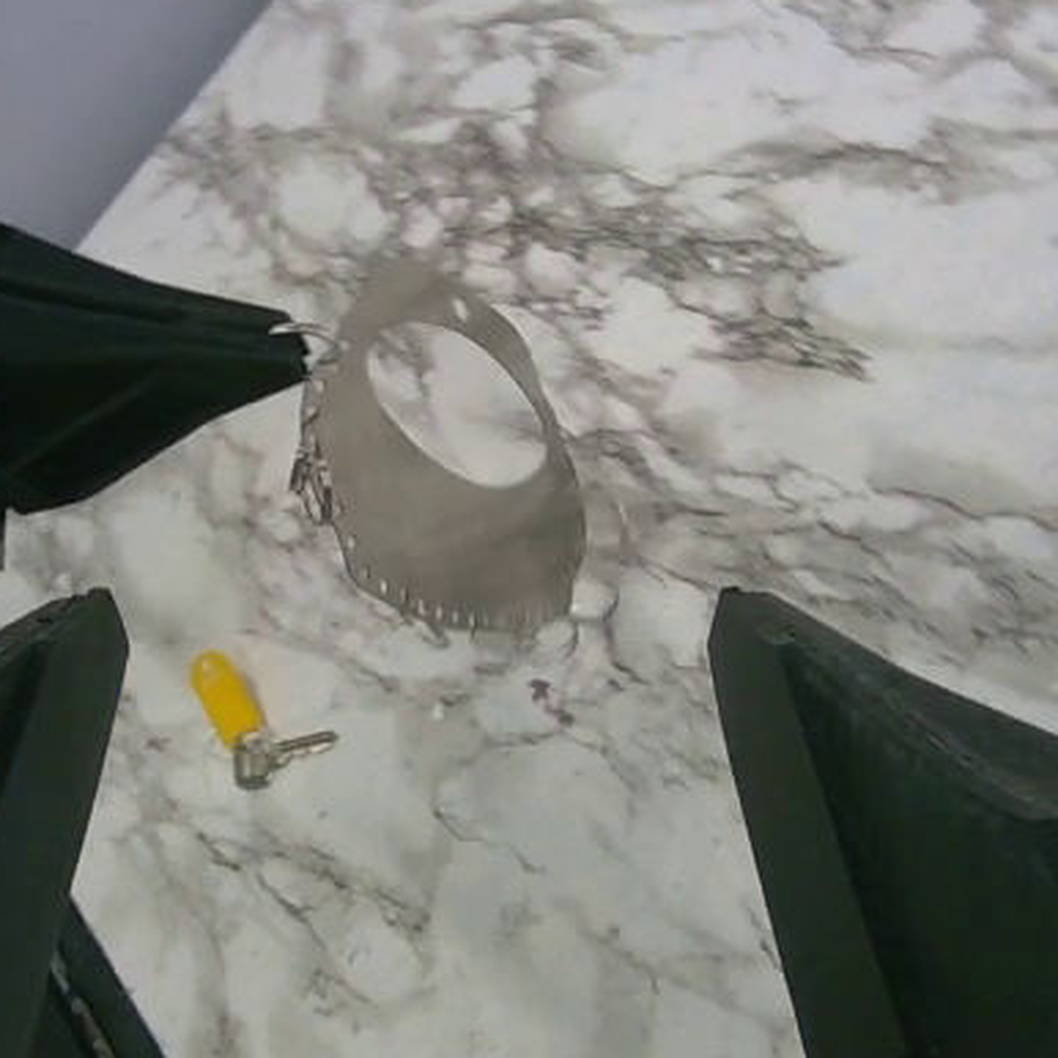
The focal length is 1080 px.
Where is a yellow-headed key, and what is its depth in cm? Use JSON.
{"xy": [228, 700], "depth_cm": 47.8}
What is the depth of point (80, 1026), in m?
0.46
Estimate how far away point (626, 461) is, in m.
0.44
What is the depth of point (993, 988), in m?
0.07
